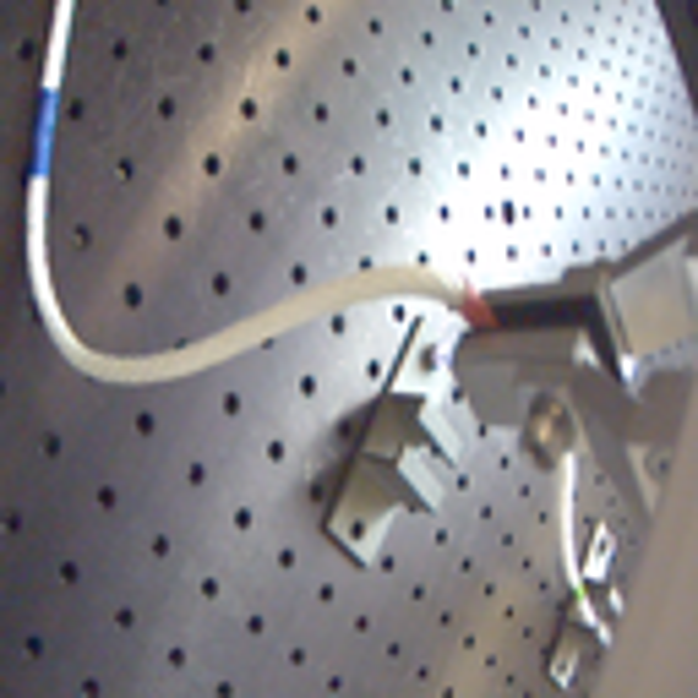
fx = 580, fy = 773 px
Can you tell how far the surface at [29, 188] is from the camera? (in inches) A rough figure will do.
6 inches

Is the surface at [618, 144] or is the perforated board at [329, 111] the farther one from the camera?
The surface at [618, 144]

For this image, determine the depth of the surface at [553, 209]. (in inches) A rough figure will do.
13 inches

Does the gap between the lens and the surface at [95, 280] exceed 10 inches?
Nope

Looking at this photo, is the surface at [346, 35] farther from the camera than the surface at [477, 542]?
Nope

